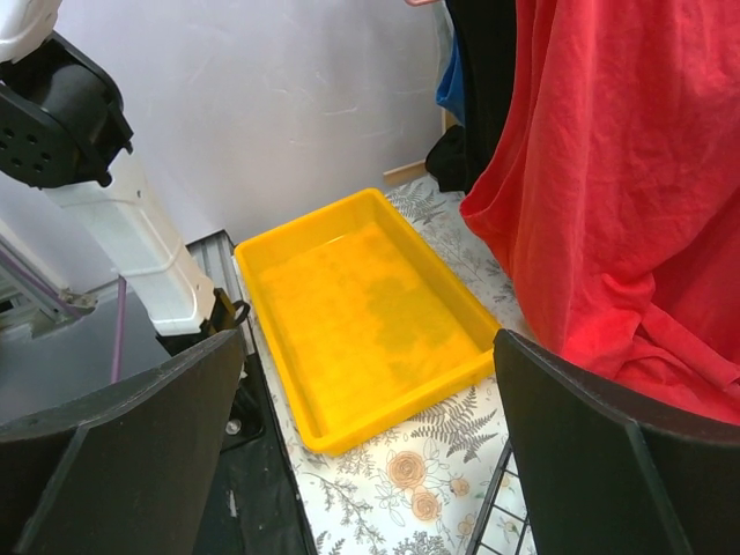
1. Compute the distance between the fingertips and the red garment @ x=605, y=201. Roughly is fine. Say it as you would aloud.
Thirty-five centimetres
